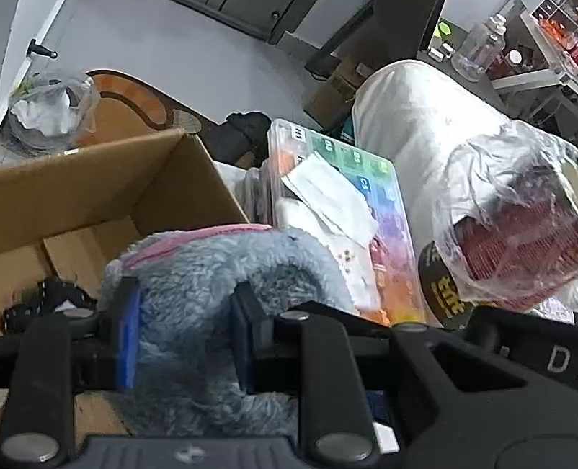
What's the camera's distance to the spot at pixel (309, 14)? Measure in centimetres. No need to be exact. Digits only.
183

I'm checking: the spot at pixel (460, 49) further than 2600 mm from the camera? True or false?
False.

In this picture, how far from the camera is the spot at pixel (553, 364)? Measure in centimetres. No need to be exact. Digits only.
10

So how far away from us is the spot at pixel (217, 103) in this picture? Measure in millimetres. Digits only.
1599

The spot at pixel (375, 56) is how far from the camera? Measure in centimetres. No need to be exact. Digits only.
168

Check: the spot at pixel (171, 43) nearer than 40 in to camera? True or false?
False.

